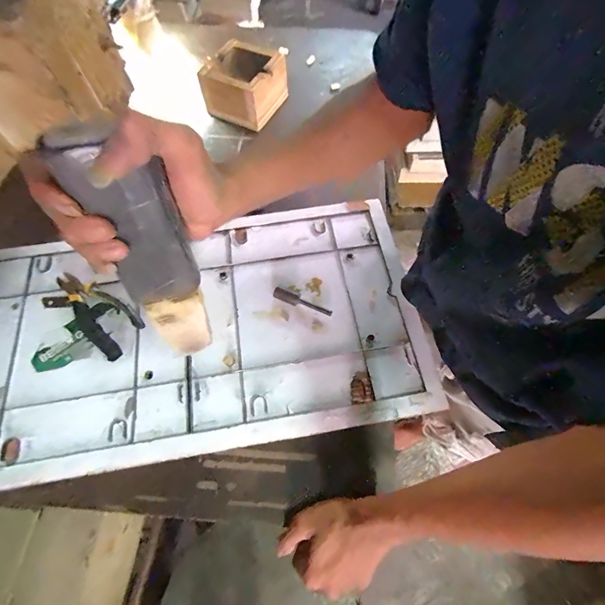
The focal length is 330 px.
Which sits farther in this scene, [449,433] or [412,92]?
[449,433]

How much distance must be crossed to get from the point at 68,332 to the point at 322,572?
42.9 cm

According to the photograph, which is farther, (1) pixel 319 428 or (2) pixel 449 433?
(2) pixel 449 433

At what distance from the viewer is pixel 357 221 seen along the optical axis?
532mm

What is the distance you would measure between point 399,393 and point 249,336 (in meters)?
0.207

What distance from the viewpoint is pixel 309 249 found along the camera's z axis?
51.1 centimetres

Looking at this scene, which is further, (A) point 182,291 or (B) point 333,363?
(B) point 333,363

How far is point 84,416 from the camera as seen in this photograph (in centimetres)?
40.9

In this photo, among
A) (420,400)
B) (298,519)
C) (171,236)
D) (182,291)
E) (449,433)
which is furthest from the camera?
(449,433)

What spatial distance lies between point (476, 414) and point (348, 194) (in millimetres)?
374

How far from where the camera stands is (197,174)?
0.702 feet

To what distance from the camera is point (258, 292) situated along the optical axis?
18.98 inches

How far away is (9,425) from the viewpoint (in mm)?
404

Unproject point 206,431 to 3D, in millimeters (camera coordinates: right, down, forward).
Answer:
(-116, 155, 403)

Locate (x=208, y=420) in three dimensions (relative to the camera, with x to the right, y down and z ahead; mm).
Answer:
(-115, 144, 409)

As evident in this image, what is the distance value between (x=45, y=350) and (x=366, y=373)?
427 mm

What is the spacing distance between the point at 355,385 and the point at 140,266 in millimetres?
293

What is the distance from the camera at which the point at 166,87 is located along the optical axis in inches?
33.34

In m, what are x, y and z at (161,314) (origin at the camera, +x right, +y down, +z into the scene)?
(-0.120, 0.010, 0.286)

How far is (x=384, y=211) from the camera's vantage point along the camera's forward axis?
1.820 ft

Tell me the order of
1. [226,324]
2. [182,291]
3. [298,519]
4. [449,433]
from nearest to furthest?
[182,291] → [298,519] → [226,324] → [449,433]

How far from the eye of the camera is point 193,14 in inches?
60.98
